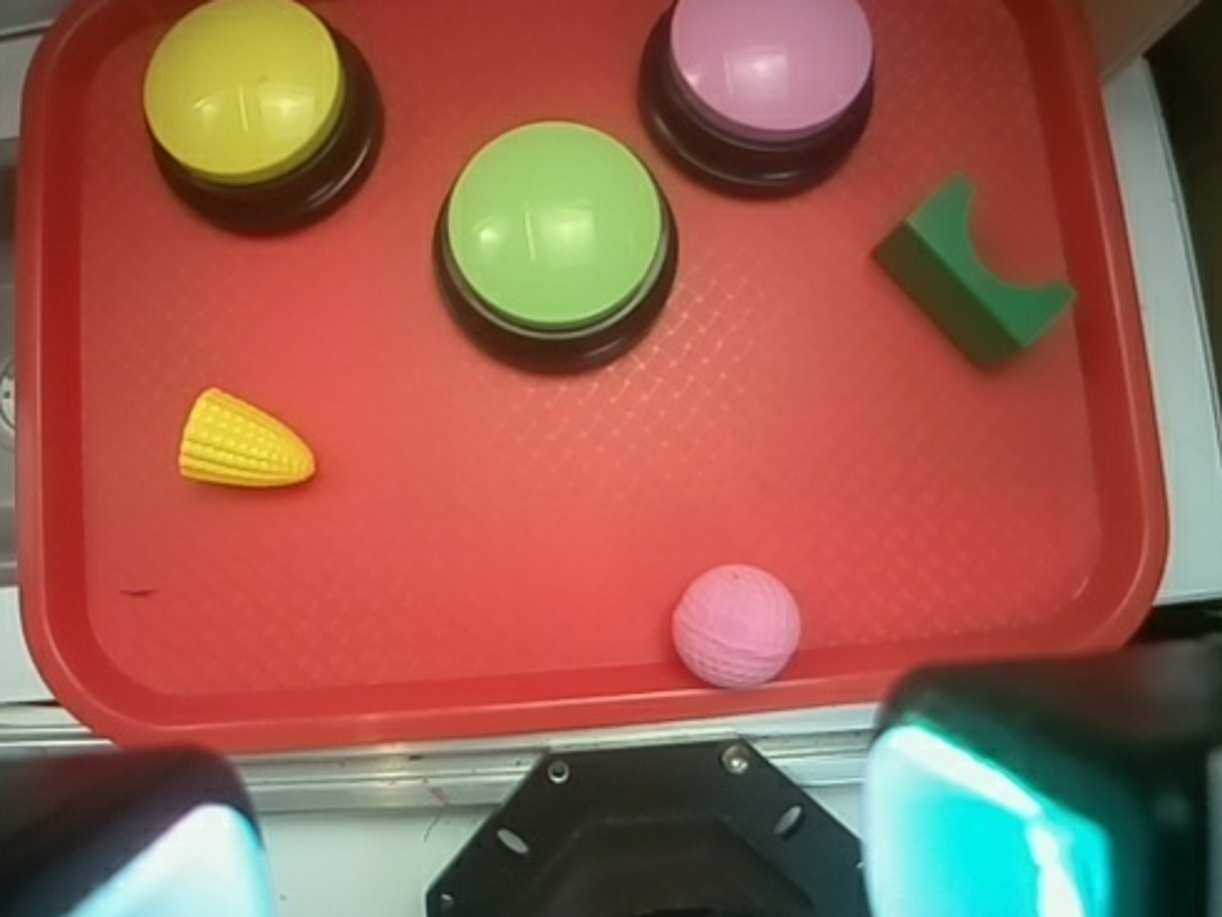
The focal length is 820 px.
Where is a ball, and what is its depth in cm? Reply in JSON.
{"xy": [734, 625], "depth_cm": 28.4}
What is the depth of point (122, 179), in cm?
32.3
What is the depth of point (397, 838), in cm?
31.4
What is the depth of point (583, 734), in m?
0.300
